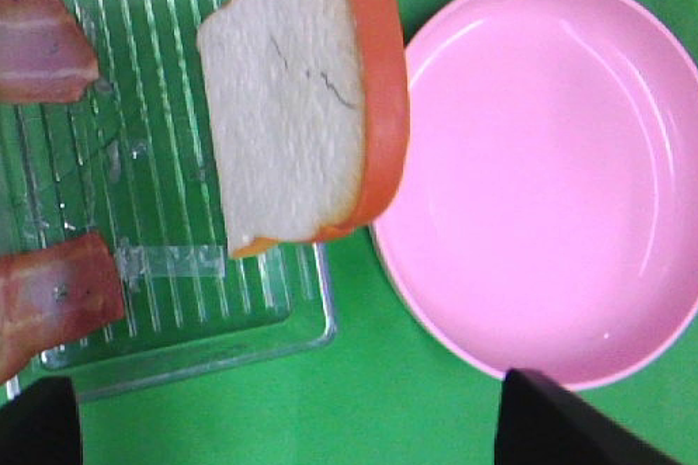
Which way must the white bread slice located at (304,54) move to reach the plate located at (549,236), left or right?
right
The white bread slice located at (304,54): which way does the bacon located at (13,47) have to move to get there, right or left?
right
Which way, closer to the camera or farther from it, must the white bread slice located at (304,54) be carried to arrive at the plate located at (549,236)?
farther
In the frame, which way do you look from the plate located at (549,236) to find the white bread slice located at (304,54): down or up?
up
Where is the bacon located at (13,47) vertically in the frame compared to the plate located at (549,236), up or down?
up
